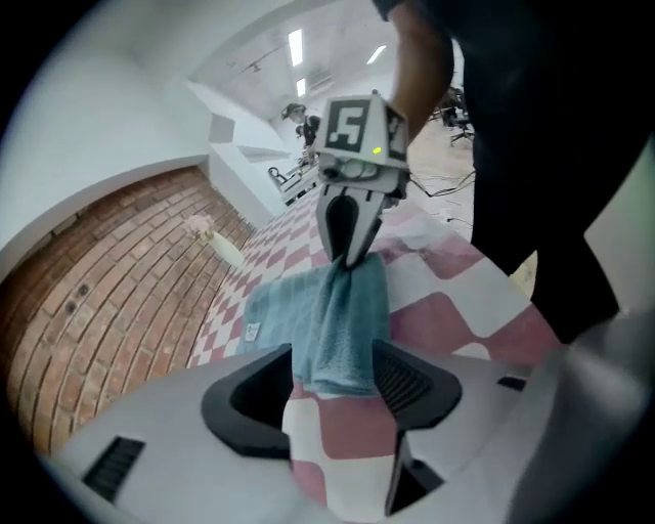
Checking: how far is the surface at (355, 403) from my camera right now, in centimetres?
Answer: 12.2 centimetres
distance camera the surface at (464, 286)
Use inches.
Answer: 5.3 inches
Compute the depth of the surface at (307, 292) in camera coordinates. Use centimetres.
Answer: 24.7 centimetres
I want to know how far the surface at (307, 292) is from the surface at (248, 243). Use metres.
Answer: 0.863 metres
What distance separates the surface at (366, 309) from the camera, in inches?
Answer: 6.0 inches
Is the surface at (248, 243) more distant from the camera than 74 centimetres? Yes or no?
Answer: yes
